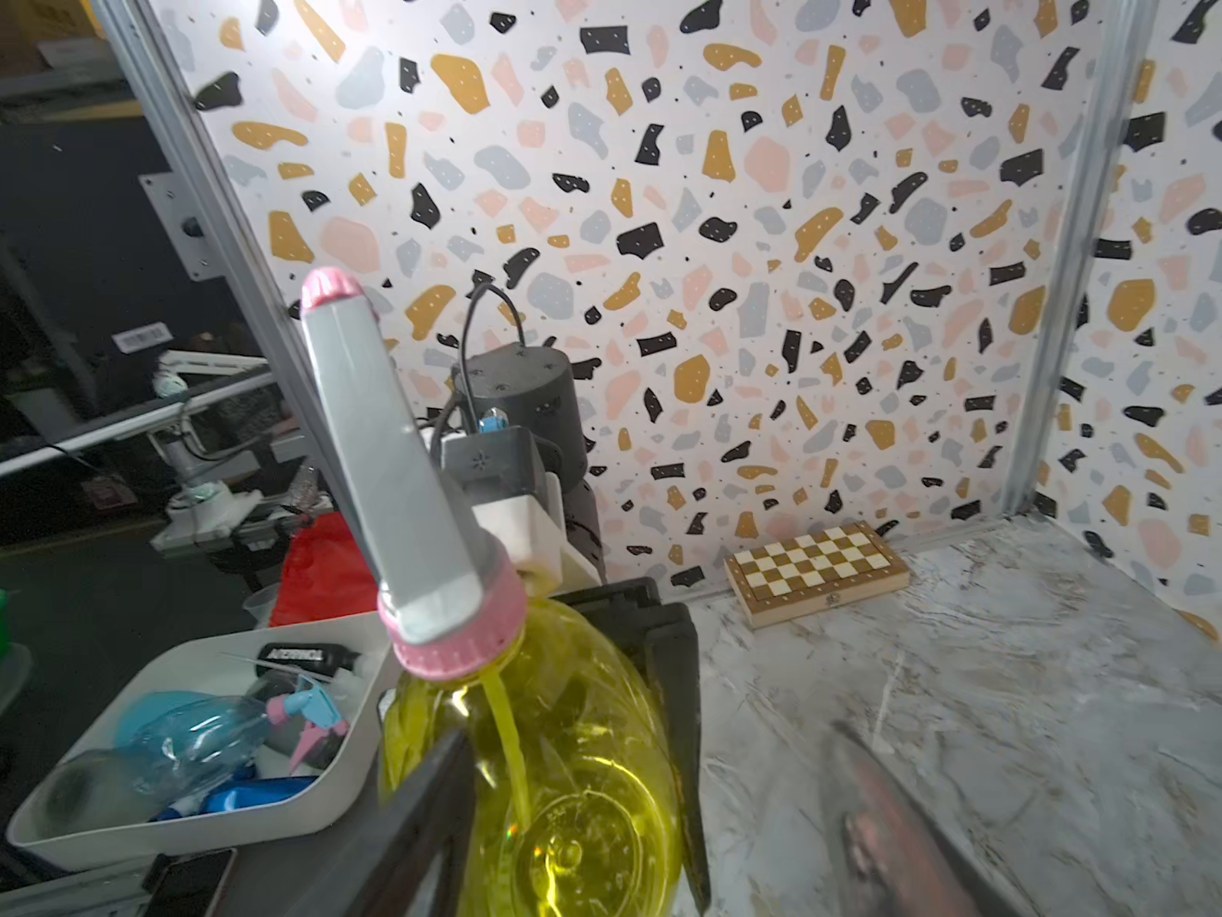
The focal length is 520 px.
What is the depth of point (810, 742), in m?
0.584
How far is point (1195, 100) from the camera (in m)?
0.557
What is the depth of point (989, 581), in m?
0.739
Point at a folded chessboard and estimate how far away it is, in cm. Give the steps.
Location: (818, 569)
Edge pixels: (735, 593), (892, 551)
Span in the image = sqrt((892 - 735)^2 + (593 - 551)^2) = 163 px
True span ≈ 24.6 cm
Distance from the camera = focal length * true span / span in the image = 520 * 24.6 / 163 = 78.5 cm
